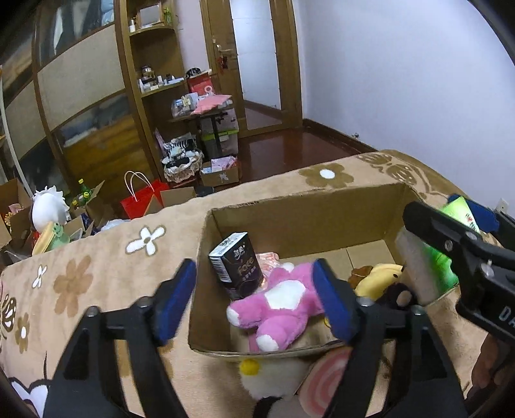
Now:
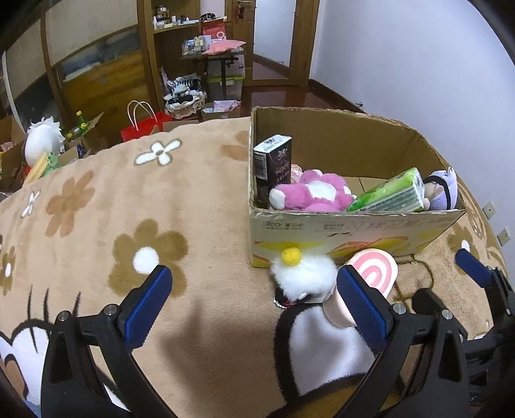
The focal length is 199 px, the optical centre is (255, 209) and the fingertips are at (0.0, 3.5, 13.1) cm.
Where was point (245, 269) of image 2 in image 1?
[222, 364]
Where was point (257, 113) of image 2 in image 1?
[213, 215]
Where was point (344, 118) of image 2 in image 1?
[313, 197]
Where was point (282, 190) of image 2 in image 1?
[236, 309]
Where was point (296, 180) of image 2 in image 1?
[267, 276]
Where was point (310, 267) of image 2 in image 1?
[271, 374]
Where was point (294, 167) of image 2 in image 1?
[267, 257]
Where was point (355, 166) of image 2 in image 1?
[338, 237]
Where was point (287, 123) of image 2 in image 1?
[248, 216]
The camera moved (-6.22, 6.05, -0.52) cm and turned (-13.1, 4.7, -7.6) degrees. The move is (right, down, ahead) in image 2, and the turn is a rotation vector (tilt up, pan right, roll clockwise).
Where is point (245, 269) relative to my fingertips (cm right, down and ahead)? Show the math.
Match in image 1: (222, 364)
Lens distortion: too large to triangulate
Depth by eye ≈ 20.9 cm
Right of the camera = (x − centre x) × depth ÷ focal length = (245 − 255) × 20.9 ÷ 199 = -1.1 cm
Down from the camera = (y − centre y) × depth ÷ focal length = (269 − 209) × 20.9 ÷ 199 = 6.3 cm
From the fingertips = (right, down, depth) − fingertips = (-1.1, 6.3, 20.9) − (0.0, 3.5, 13.1) = (-1.1, 2.8, 7.8) cm
If I closed now, would that point be between the fingertips? no
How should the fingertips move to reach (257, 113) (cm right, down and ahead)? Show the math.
Match in image 1: (213, 215)
Lens distortion: small
Without the rotation = (213, 215) rotated by (13.1, -4.7, 7.6) degrees = (197, 162)
Parallax in x = 197 − 257 = -60 px
Pixels from centre = 197 − 255 = -58 px
Depth = (focal length × move right − pixels from centre × move ahead) ÷ parallax = (199 × (-6.22) − (-58) × (-0.52)) ÷ (-60) = (-1237.78 − 30.16) ÷ (-60) = -1267.94 ÷ (-60) = 21.1 cm
Right of the camera ≈ 0.3 cm
Down from the camera ≈ -11.0 cm
From the fingertips = (right, down, depth) − fingertips = (0.3, -11.0, 21.1) − (0.0, 3.5, 13.1) = (0.3, -14.5, 8.0) cm
If I closed now, would that point be between the fingertips? no
